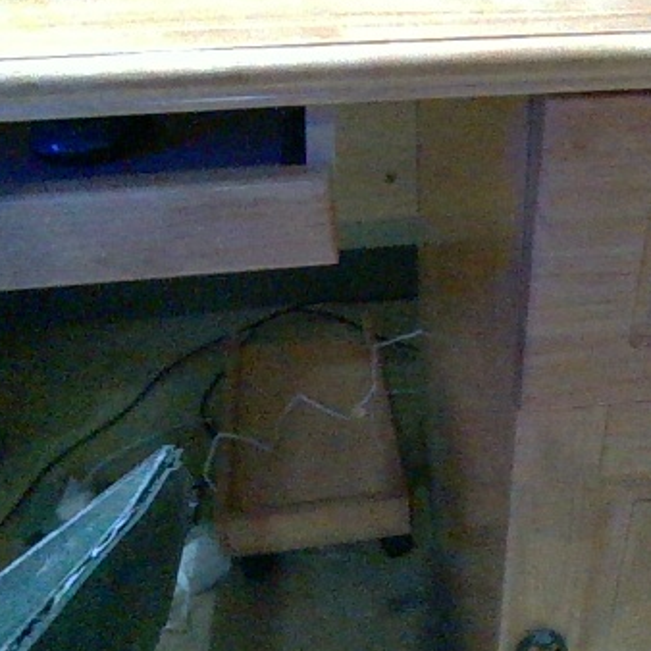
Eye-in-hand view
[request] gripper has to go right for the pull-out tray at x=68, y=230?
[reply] No.
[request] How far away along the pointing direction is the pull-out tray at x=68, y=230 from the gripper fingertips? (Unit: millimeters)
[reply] About 241 mm.
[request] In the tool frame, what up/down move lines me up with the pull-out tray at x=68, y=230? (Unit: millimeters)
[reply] Down by 74 mm.
